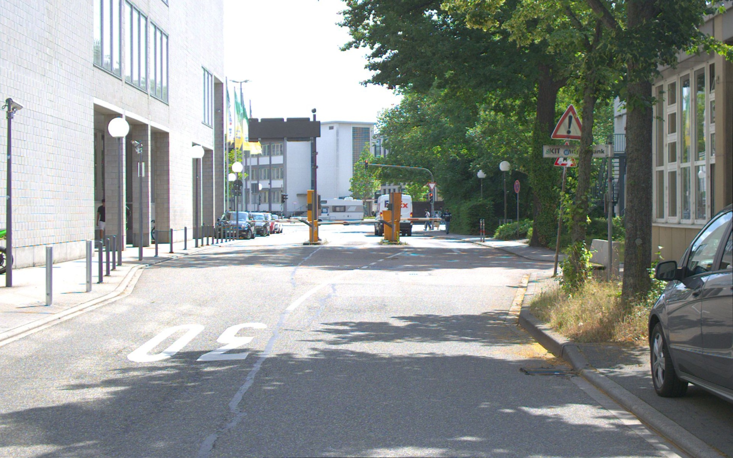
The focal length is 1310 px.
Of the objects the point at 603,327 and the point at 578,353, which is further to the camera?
the point at 603,327

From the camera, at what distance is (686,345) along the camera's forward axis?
995 cm

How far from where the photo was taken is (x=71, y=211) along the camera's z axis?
36036mm

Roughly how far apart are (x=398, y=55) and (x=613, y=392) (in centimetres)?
3568

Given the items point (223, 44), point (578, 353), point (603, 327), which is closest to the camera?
point (578, 353)

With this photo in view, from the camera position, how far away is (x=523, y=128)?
64.4m

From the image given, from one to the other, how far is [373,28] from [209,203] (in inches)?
708

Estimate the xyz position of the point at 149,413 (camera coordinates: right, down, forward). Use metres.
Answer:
(-1.60, 1.41, 9.81)

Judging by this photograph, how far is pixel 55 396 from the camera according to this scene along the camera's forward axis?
10.8m

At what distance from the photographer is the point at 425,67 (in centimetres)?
4207

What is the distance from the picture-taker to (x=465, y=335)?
16.0 meters

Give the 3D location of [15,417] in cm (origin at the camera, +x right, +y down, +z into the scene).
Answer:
(-259, 142, 971)

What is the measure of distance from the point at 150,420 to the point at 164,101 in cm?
4362

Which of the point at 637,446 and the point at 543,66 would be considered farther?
the point at 543,66

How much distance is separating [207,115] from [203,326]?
160 feet

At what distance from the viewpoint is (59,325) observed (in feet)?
57.7

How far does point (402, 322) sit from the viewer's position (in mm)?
17459

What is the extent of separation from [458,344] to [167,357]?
3490mm

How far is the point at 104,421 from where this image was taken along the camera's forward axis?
945 cm

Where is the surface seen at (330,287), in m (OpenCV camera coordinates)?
(-0.64, 1.19, 24.67)

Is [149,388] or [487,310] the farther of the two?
[487,310]

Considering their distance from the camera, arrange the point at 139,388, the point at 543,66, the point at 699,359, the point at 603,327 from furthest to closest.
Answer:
the point at 543,66 → the point at 603,327 → the point at 139,388 → the point at 699,359

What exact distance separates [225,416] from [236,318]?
8.46 meters
